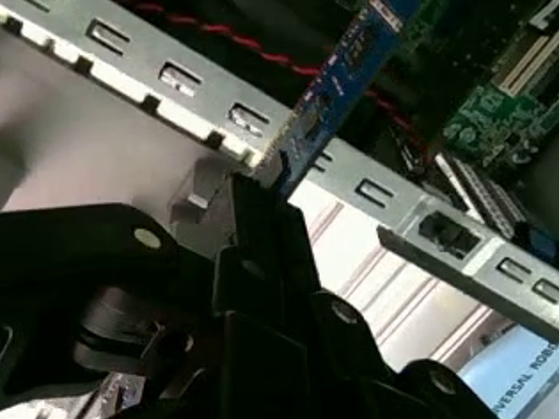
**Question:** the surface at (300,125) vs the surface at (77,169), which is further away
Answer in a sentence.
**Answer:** Of the two, the surface at (300,125) and the surface at (77,169), the farther is the surface at (77,169).

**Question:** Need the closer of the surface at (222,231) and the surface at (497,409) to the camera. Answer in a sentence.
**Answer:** Of the surface at (497,409) and the surface at (222,231), the one nearer the lens is the surface at (222,231).

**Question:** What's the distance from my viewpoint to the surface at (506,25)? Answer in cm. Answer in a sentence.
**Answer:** Measured from the camera, the surface at (506,25) is 29.1 cm away.

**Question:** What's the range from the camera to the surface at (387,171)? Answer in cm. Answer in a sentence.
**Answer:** Relative to the camera, the surface at (387,171) sits at a depth of 21.1 cm.

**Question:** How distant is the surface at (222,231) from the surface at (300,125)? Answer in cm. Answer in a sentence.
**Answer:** The straight-line distance between the surface at (300,125) and the surface at (222,231) is 3.4 cm.

